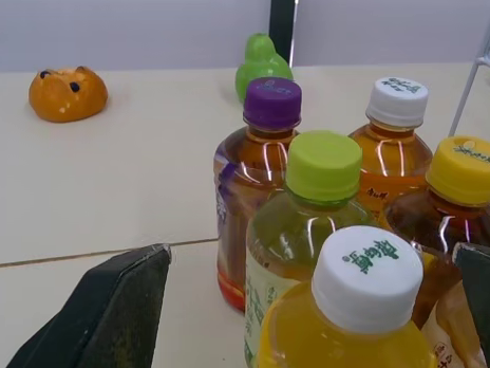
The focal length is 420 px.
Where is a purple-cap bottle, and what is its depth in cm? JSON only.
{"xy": [272, 103], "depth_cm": 20.3}
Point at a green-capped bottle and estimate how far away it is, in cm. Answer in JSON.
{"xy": [289, 230], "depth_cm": 17.2}
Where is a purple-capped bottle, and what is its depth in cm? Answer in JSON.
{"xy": [249, 161], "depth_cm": 22.0}
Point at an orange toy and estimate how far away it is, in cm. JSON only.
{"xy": [67, 94], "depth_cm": 46.1}
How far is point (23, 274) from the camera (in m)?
0.296
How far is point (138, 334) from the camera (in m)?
0.079
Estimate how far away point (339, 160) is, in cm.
16.3
